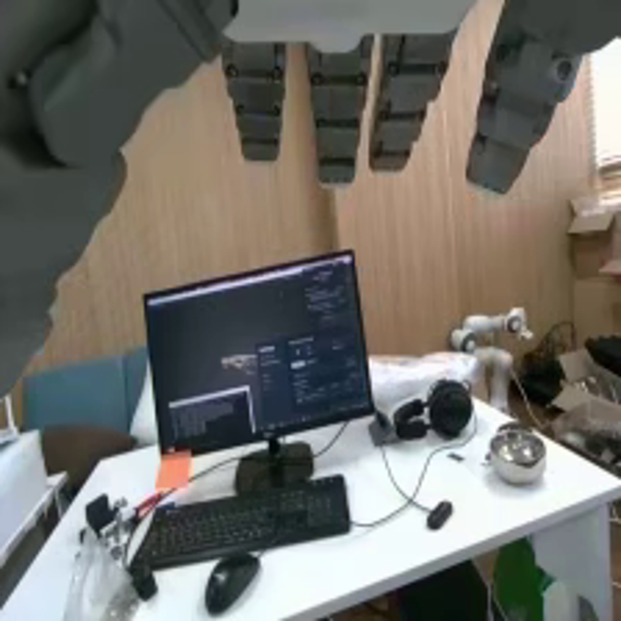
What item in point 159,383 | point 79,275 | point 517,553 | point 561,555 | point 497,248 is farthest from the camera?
point 497,248

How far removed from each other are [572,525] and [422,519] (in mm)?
289

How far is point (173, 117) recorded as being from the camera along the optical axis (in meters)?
2.48

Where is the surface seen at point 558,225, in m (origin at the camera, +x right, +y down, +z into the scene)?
(2.001, -0.513, 3.089)

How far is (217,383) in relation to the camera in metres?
0.95

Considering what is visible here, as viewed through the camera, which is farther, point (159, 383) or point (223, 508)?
point (159, 383)

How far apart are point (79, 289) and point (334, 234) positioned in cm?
169.5

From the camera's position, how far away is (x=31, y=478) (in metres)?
1.05

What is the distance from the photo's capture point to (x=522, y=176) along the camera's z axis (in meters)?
2.97

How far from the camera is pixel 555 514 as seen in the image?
2.287 ft

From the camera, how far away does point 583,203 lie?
3072 mm

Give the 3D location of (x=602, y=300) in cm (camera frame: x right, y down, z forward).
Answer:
(227.7, -4.9, 297.1)

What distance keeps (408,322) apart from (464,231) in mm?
703

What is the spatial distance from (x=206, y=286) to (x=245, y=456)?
14.62 inches

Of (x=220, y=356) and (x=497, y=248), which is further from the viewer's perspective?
(x=497, y=248)

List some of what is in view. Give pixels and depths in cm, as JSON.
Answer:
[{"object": "monitor", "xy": [259, 353], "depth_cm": 96.5}, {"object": "white desk", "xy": [456, 505], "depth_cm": 75.7}]

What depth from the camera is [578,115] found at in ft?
10.10

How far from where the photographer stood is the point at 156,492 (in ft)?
3.26
